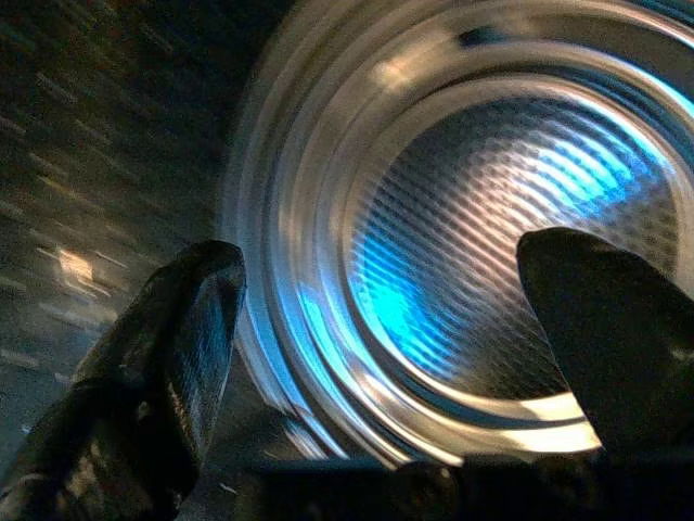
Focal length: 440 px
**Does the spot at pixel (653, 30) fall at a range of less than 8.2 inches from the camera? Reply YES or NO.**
NO

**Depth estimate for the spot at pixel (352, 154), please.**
18.9 inches

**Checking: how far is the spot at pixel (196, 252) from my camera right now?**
3.4 inches

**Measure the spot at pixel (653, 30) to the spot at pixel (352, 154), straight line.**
10.9 inches

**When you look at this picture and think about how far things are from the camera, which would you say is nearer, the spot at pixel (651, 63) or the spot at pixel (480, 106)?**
the spot at pixel (651, 63)

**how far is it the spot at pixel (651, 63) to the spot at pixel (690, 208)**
4.7 inches

